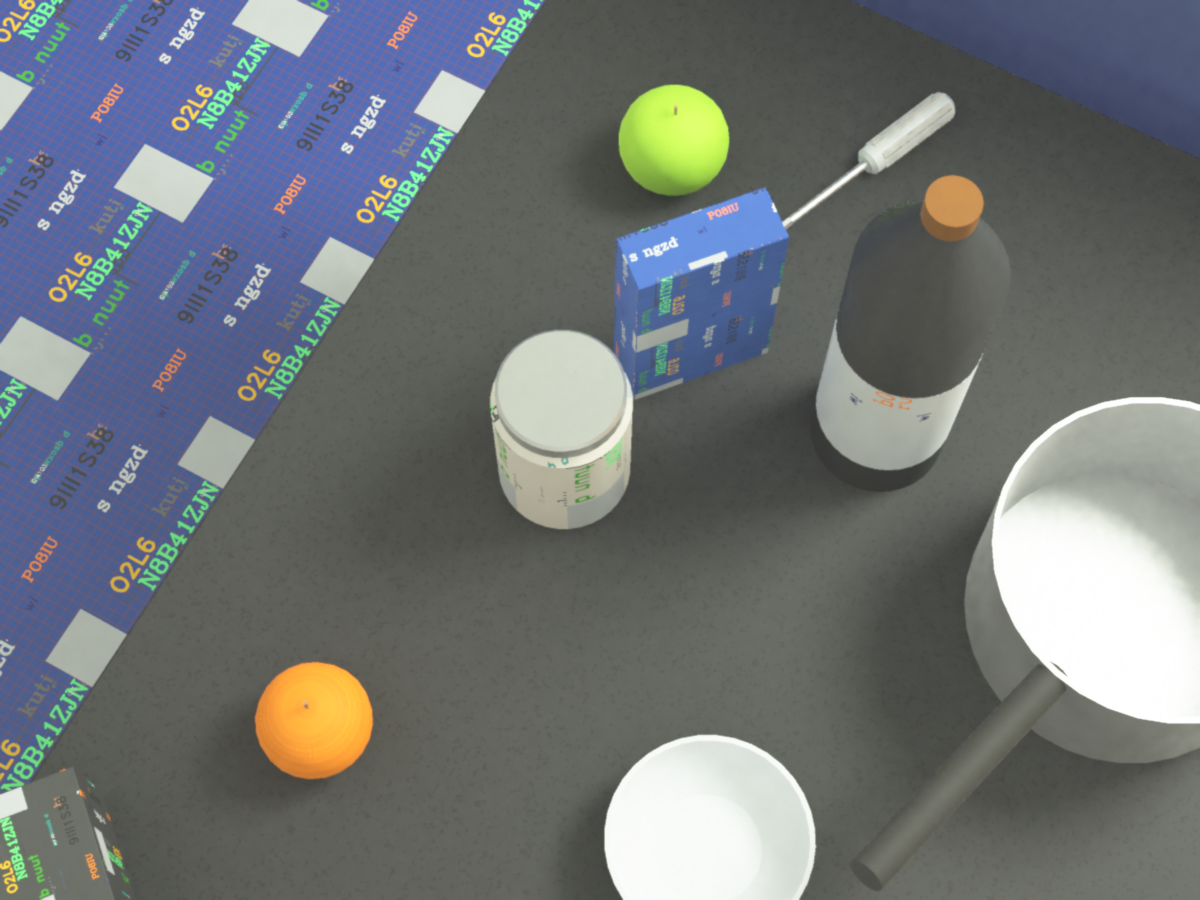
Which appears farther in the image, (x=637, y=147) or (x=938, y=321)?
(x=637, y=147)

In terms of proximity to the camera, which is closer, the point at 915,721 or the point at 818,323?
the point at 915,721

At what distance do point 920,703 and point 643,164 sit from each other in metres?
0.398

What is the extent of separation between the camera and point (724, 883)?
1213 millimetres

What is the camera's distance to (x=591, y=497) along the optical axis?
1.251m

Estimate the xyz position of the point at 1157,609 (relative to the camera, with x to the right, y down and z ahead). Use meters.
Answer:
(0.354, 0.101, 1.277)

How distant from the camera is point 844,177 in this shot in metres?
1.381

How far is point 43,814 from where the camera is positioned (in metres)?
1.156

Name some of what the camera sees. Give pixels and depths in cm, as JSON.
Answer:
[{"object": "bowl", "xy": [709, 825], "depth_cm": 122.6}, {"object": "jar", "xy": [562, 428], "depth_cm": 118.1}]

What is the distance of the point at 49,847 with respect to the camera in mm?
1149

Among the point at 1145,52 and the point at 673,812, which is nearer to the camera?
the point at 673,812

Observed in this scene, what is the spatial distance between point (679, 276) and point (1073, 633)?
0.344 m

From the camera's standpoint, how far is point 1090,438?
1251 mm

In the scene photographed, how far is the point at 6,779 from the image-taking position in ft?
6.515

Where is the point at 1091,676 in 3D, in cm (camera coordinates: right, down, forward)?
(30.8, 14.2, 126.0)

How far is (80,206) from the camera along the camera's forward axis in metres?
2.222

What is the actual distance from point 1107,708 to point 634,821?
0.288 metres

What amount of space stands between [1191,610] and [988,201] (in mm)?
315
